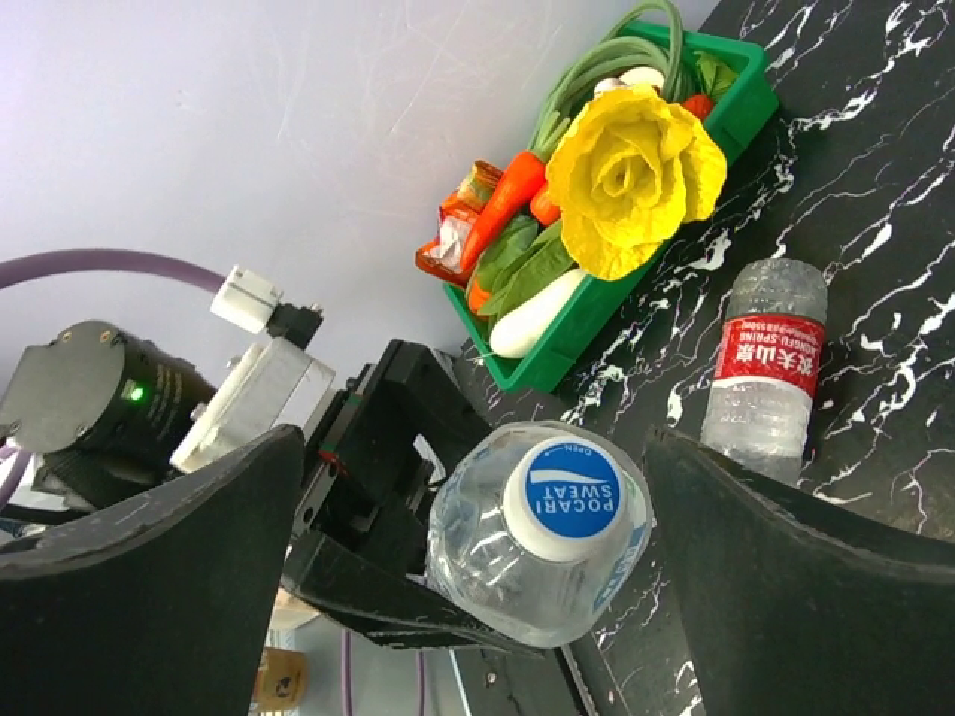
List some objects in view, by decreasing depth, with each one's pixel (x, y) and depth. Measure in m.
orange carrot: [476, 296], 0.670 m
green leafy vegetable: [520, 233], 0.642 m
green leafy vegetable: [505, 279], 0.635 m
orange carrot: [524, 176], 0.622 m
orange carrot: [542, 208], 0.621 m
green leafy vegetable: [548, 258], 0.600 m
white radish: [515, 334], 0.587 m
orange carrot: [700, 106], 0.530 m
green leafy vegetable: [716, 76], 0.529 m
green plastic basket: [751, 102], 0.491 m
yellow cabbage: [634, 166], 0.457 m

